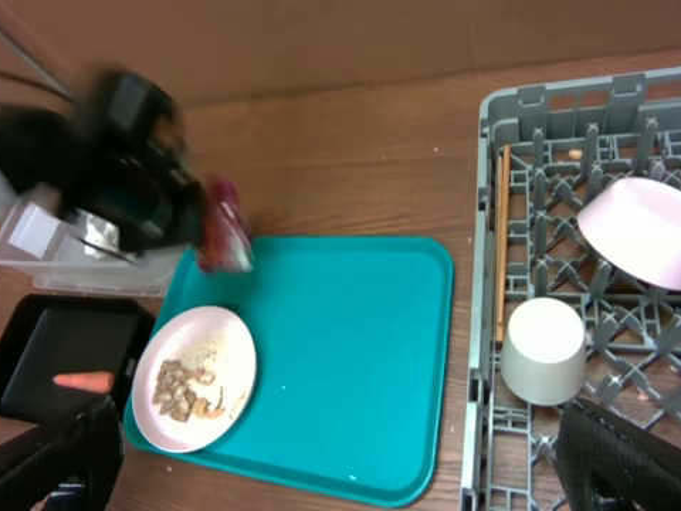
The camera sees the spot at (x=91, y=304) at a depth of 73 centimetres.
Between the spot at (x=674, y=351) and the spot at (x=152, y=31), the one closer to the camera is the spot at (x=674, y=351).
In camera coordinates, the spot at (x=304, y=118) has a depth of 78 centimetres.
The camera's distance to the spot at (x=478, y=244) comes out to 45 centimetres.
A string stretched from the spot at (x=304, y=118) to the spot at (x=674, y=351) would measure 61 centimetres.
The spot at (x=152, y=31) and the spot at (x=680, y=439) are 90 centimetres apart.
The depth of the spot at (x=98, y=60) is 87 centimetres.
